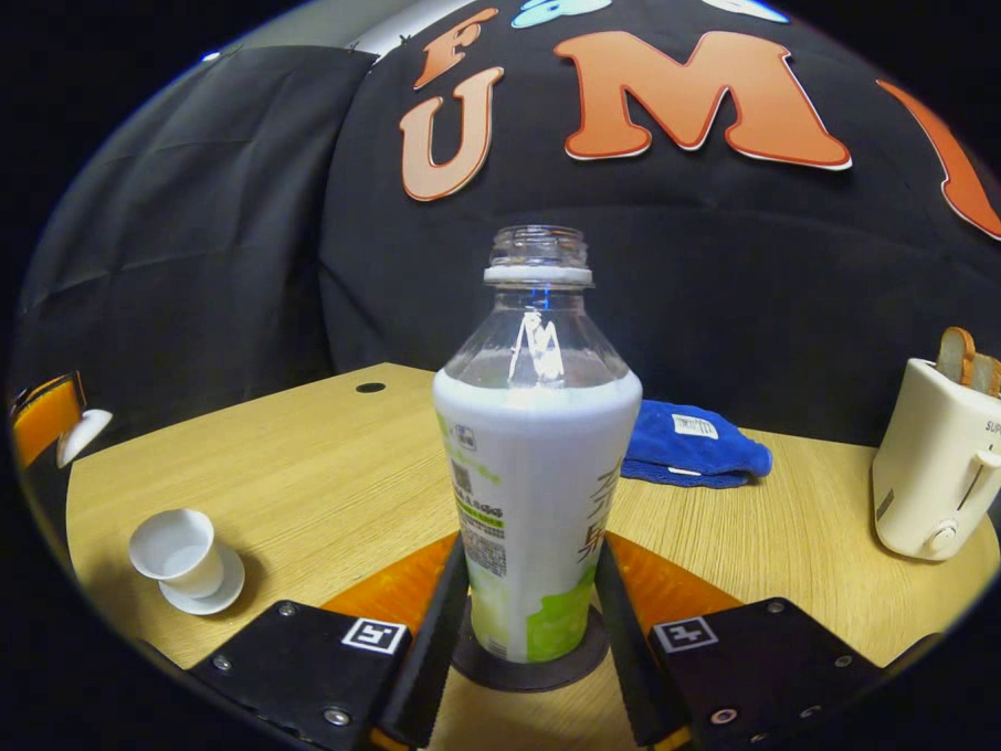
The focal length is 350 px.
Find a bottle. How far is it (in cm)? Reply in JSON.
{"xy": [537, 390], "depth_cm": 7.6}
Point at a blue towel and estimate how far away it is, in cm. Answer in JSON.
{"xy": [728, 451], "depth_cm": 28.0}
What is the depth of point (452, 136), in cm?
45.2
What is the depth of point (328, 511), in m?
0.249
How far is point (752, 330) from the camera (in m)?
0.326
